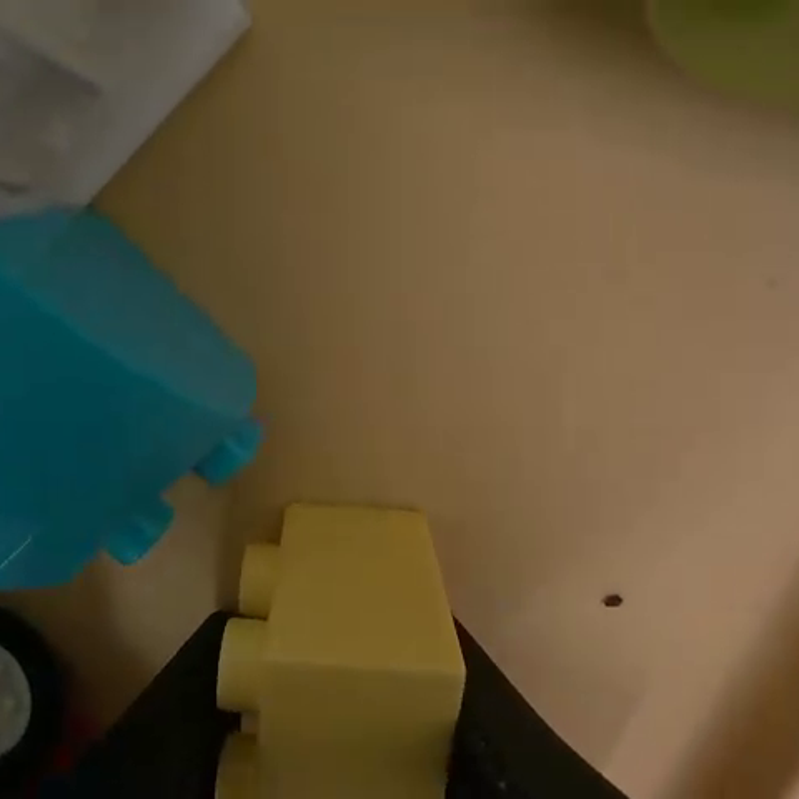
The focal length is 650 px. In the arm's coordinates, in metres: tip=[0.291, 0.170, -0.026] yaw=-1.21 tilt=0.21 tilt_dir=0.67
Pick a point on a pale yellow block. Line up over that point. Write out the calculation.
Pale yellow block: pixel (360, 651)
Going straight down, the gripper lands at: (327, 641)
Gap right in the picture ~ 0.005 m
Gap up in the picture ~ 0.018 m
Picture right, in the arm's axes = (cos(yaw), sin(yaw)) = (cos(-1.21), sin(-1.21)) = (0.353, -0.936)
Picture up, in the arm's axes = (-sin(yaw), cos(yaw)) = (0.936, 0.353)
Move = gap right * picture right + gap up * picture up = 0.005 * (0.353, -0.936) + 0.018 * (0.936, 0.353) = (0.019, 0.002) m
Target = tip + move = (0.291, 0.170) + (0.019, 0.002) = (0.310, 0.172) m
Length of the move = sqrt(0.019**2 + 0.002**2) = 0.019 m
Lined up before moving (within 0.02 m)? 0.019 < 0.02, so yes
